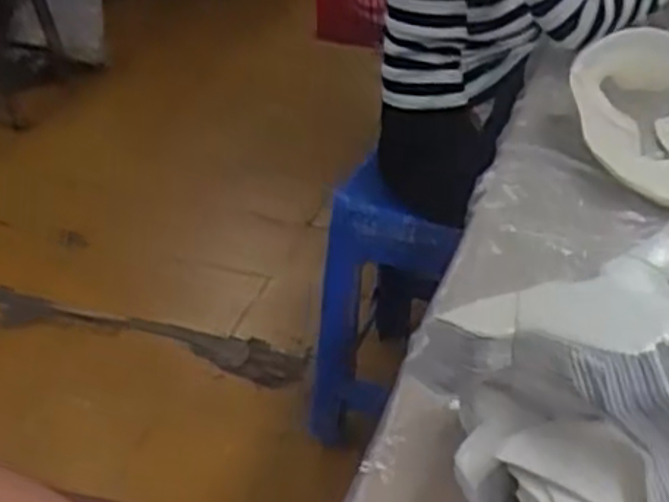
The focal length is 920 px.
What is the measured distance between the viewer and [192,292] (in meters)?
1.934

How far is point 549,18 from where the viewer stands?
3.310 ft

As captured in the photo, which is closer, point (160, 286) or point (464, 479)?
point (464, 479)

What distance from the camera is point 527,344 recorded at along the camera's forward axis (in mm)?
496

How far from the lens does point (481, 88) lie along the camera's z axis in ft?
3.673

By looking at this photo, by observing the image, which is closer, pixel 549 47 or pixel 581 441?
pixel 581 441

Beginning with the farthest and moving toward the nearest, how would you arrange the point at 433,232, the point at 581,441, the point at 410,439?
the point at 433,232 → the point at 410,439 → the point at 581,441

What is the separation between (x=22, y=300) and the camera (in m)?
1.849

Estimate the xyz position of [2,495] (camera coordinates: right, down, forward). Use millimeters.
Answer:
(-129, 97, 384)

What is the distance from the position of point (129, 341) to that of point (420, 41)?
0.895 meters

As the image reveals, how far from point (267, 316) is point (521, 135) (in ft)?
3.241

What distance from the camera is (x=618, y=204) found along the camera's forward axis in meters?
0.807

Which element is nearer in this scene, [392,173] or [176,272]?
[392,173]

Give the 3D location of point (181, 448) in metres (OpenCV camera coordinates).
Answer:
(-0.270, 0.355, 1.703)

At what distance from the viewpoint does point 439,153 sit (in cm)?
120.3

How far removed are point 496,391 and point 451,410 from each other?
7.3 centimetres

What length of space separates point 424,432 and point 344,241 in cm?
75.2

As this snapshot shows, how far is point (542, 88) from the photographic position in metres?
0.930

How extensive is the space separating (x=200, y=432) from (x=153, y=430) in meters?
0.098

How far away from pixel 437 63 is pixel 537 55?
12.8cm

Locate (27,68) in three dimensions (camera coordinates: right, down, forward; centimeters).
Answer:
(-75.5, -45.3, 250.4)

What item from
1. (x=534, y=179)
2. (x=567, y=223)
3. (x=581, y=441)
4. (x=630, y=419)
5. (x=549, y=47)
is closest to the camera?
(x=630, y=419)

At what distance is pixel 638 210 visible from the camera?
796 mm
